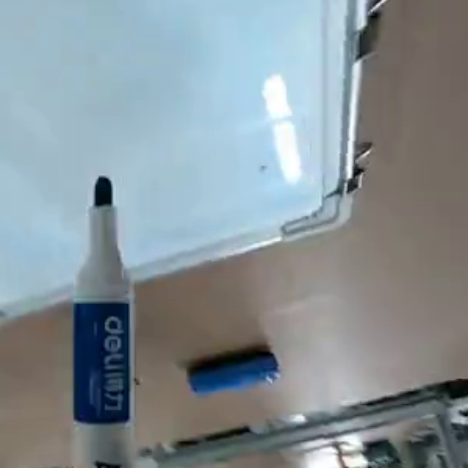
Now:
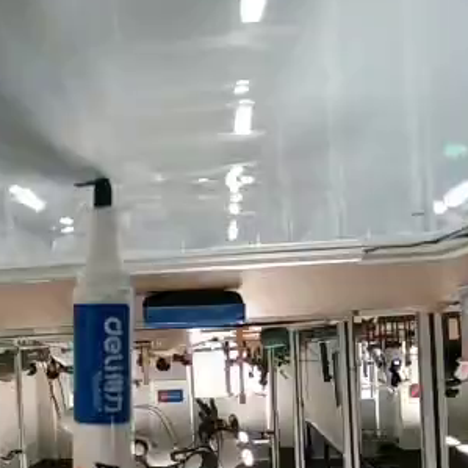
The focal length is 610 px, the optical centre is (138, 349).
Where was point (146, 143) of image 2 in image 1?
[43, 117]
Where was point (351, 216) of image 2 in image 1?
[227, 180]
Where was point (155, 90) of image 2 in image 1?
[23, 74]
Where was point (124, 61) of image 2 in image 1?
out of view
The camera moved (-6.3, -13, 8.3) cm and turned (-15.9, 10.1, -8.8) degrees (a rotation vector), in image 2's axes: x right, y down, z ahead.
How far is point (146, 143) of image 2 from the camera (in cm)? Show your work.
Same point in image 1: (43, 117)
Lens distortion: small
Without the rotation = (43, 117) rotated by (15.9, -10.1, 8.8) degrees = (-38, -147)
Parallax in y = -147 − 143 = -290 px
Pixels from centre = -147 − 349 = -496 px
Depth = (focal length × move down − pixels from centre × move ahead) / parallax = (610 × (-13) − (-496) × 8.3) / (-290) = (-7930 − (-4116.8)) / (-290) = -3813.2 / (-290) = 13.1 cm
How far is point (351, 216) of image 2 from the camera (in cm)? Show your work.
Same point in image 1: (227, 180)
Lens distortion: small
Without the rotation = (227, 180) rotated by (15.9, -10.1, 8.8) degrees = (164, -9)
Parallax in y = -9 − 216 = -225 px
Pixels from centre = -9 − 349 = -358 px
Depth = (focal length × move down − pixels from centre × move ahead) / parallax = (610 × (-13) − (-358) × 8.3) / (-225) = (-7930 − (-2971.4)) / (-225) = -4958.6 / (-225) = 22.0 cm
